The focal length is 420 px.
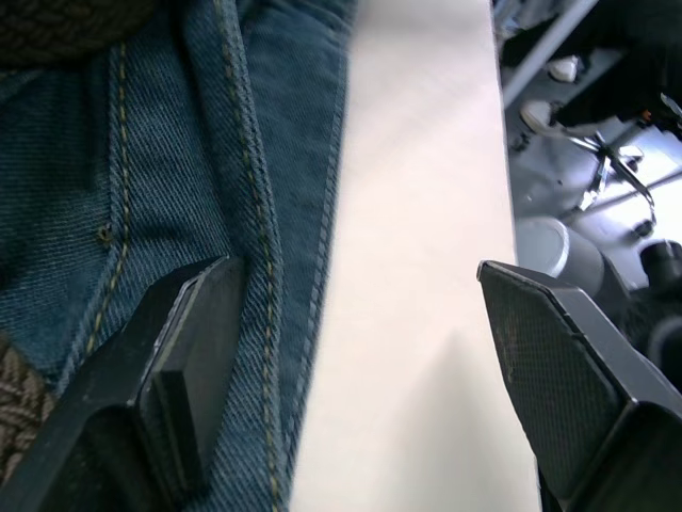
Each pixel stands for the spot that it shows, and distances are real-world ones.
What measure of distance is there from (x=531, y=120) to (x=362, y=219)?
1.088 m

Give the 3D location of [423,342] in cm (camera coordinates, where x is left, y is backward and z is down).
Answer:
(-2.2, -10.9, 2.2)

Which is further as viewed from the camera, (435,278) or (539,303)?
(435,278)

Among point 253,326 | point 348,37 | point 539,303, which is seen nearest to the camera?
point 539,303

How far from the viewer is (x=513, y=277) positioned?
83 mm

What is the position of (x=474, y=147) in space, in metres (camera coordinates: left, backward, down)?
(-0.051, -0.158, -0.041)

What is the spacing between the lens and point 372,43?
169 mm

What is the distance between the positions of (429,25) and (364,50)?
1.96 inches

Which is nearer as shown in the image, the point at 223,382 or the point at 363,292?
the point at 223,382

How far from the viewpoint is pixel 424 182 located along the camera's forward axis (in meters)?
0.140

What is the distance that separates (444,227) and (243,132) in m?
0.068

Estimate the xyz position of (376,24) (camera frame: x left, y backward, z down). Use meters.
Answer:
(-0.016, -0.178, -0.099)

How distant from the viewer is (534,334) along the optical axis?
0.243 feet

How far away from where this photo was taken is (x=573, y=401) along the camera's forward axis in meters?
0.063

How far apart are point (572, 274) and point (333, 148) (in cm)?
23.3

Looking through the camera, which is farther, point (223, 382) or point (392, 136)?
point (392, 136)

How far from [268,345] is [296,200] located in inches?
1.58

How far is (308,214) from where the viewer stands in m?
0.113

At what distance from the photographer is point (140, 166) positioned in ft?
0.310

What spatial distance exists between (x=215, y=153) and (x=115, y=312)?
0.042 meters

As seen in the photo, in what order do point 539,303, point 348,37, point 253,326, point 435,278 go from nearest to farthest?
point 539,303 < point 253,326 < point 435,278 < point 348,37

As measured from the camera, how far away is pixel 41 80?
3.71 inches

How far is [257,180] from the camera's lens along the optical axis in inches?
3.87
